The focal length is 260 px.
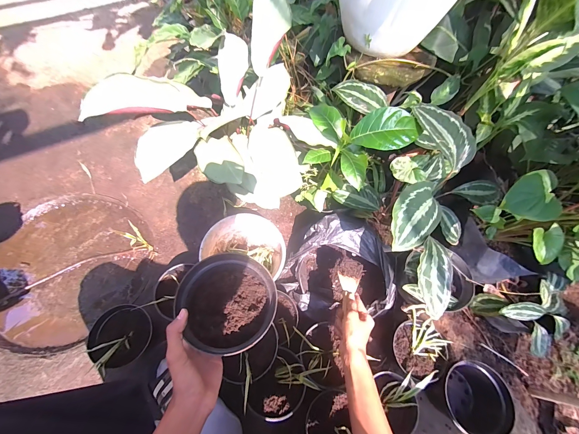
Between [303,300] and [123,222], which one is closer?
[303,300]

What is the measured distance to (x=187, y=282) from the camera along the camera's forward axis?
1.327 ft

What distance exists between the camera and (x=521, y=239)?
26.92 inches

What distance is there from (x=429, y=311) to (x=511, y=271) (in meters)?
0.333

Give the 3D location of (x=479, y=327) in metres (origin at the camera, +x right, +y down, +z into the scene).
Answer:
(0.551, 0.320, 0.742)

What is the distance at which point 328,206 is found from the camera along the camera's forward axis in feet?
2.529

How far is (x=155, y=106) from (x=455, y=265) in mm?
815

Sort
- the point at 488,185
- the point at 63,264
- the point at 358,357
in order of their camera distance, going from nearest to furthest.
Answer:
the point at 358,357 < the point at 488,185 < the point at 63,264

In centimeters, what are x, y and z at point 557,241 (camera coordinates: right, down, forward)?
(56.6, 5.2, 54.0)

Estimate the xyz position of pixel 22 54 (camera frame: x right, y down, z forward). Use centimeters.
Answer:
(-114.2, -69.6, 109.4)

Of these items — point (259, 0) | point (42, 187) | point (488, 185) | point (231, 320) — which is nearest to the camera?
point (231, 320)

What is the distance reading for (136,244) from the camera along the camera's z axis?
78.0 cm

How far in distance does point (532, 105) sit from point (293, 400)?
2.786ft

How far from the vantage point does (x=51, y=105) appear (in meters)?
1.016

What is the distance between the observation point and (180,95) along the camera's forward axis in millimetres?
522

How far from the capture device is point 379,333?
2.344ft

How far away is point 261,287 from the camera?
0.440 meters

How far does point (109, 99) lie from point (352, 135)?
478mm

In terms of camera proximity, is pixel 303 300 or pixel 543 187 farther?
pixel 303 300

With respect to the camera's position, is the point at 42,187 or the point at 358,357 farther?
the point at 42,187

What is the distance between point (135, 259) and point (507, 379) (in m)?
1.088

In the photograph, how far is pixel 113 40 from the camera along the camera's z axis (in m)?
1.173

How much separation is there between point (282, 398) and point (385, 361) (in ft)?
0.959
